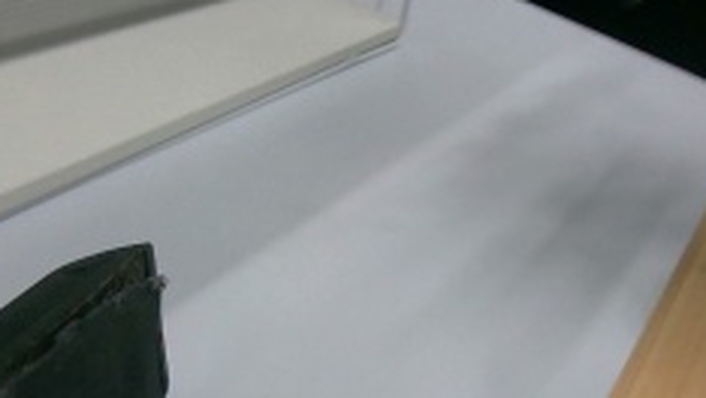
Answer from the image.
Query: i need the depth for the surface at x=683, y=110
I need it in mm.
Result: 461
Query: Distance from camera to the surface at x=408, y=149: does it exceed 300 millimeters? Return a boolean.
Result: True
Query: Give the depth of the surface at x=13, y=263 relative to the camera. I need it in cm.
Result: 25.2
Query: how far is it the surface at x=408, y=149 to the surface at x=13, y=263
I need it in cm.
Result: 19.7
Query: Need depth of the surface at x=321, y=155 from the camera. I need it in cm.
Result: 34.1
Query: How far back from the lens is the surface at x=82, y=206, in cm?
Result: 28.2
